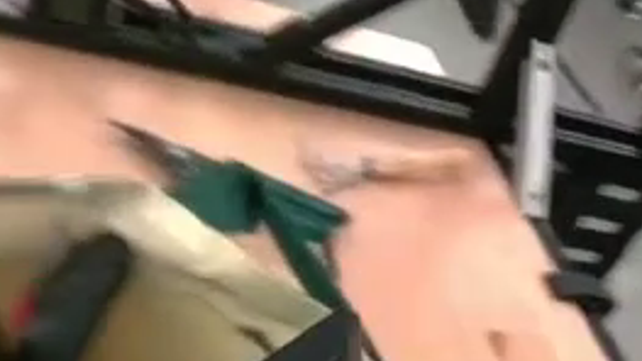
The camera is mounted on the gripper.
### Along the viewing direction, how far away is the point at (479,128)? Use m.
0.716 m.

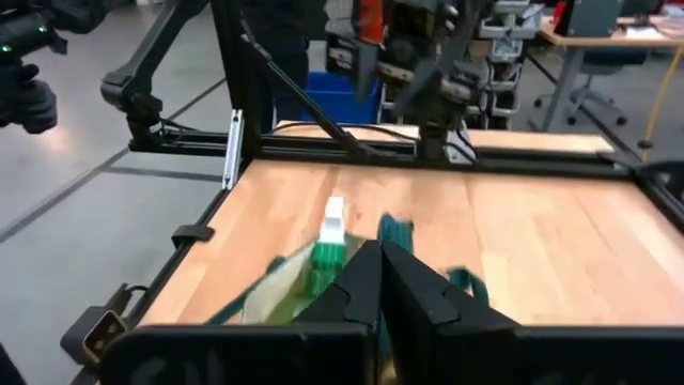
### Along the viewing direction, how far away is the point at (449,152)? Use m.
0.670 m.

